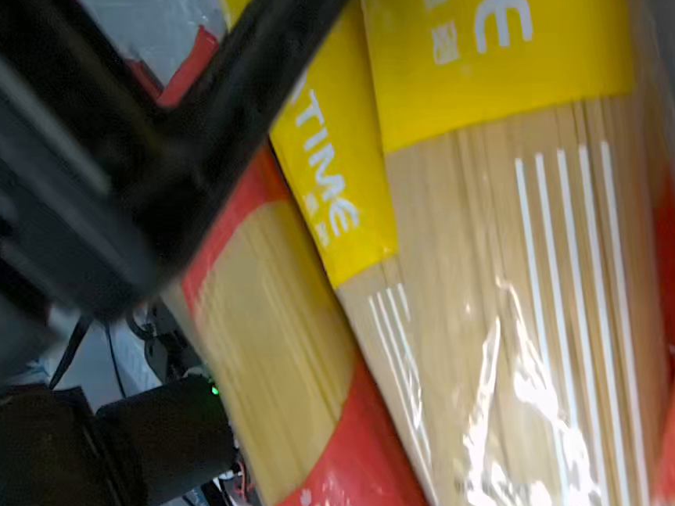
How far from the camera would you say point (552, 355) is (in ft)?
0.431

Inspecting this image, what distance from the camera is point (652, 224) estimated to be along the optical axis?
121 mm

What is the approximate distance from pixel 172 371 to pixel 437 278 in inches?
11.25

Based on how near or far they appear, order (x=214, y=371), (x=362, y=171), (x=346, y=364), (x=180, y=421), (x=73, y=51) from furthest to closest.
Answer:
(x=180, y=421) > (x=214, y=371) > (x=346, y=364) > (x=362, y=171) > (x=73, y=51)

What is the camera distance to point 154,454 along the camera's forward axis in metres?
0.329

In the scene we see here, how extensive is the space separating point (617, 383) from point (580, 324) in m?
0.017

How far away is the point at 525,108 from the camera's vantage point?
12.8 cm

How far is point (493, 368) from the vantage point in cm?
14.6

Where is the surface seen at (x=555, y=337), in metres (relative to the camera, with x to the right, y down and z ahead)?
(0.058, 0.021, 0.130)

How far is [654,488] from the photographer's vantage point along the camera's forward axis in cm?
11.7

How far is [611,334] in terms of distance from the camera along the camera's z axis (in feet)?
0.395

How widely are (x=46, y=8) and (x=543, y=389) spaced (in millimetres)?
124

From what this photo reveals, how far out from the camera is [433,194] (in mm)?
154

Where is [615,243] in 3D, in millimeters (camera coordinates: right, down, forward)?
(69, -3, 119)

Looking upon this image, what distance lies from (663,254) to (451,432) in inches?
3.34

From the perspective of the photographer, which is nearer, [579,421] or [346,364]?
[579,421]

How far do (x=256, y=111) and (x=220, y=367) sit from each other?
0.187 metres

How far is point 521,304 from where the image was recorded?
0.135m

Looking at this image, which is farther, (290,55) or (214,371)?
(214,371)

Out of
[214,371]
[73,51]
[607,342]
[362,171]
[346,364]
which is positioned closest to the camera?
[73,51]

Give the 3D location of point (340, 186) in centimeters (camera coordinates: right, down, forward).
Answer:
(0.4, -2.3, 20.7)

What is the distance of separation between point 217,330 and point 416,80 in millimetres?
167

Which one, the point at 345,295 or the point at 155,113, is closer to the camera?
the point at 155,113
